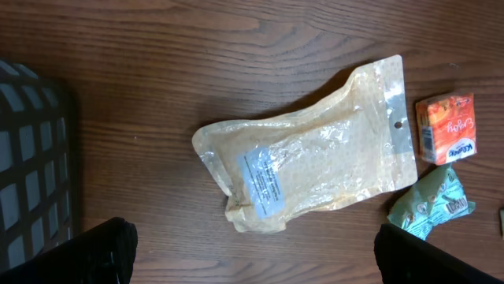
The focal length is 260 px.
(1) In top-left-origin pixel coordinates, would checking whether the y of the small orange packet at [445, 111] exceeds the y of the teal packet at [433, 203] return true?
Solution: no
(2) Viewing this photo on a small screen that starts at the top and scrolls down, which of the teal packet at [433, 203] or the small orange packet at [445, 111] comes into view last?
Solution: the teal packet
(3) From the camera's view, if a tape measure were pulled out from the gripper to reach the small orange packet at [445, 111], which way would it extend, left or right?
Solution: right
